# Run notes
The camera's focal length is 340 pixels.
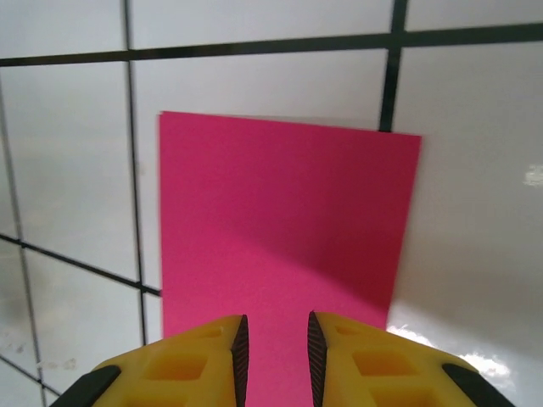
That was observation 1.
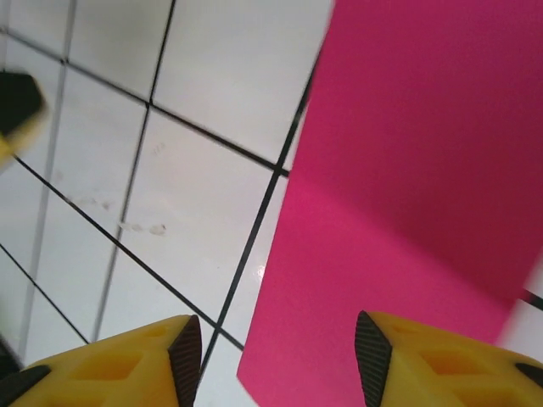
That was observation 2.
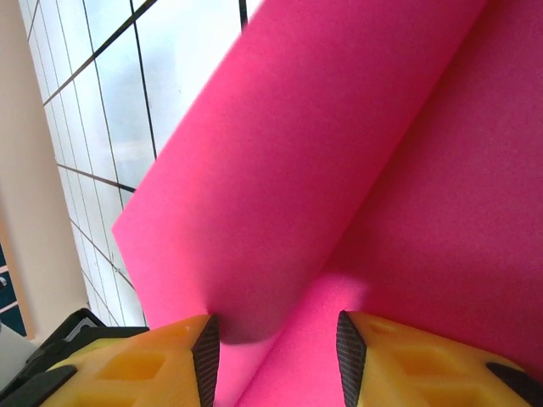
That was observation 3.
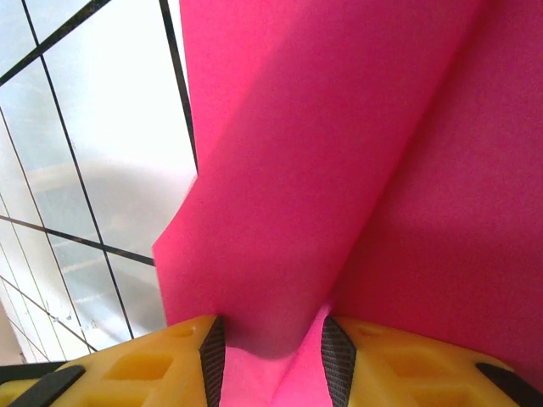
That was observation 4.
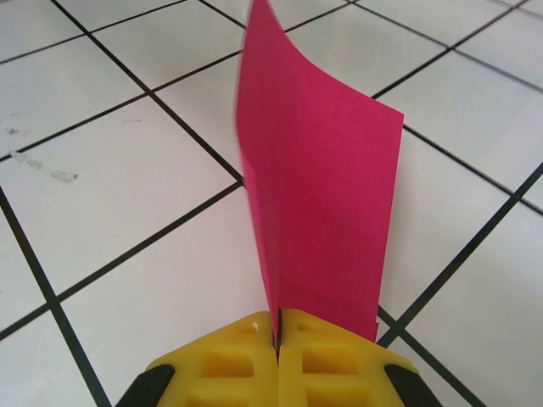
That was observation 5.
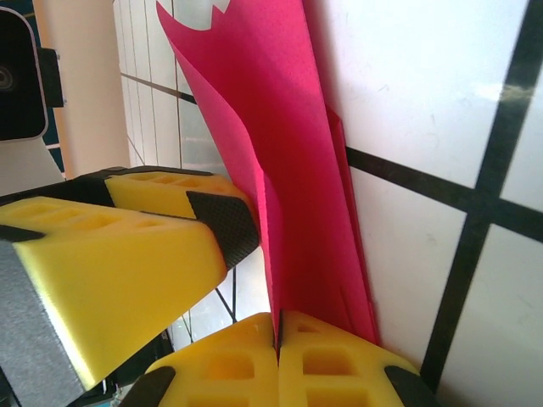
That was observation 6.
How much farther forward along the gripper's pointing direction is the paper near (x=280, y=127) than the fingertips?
21 mm
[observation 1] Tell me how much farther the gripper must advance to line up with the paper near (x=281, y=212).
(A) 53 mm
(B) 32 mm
B
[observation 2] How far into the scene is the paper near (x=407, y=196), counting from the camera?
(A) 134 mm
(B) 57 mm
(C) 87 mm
A
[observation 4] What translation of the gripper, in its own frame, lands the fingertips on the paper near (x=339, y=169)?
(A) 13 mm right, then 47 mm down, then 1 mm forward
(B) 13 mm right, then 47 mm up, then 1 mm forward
B
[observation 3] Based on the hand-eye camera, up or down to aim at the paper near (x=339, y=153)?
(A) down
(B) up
B
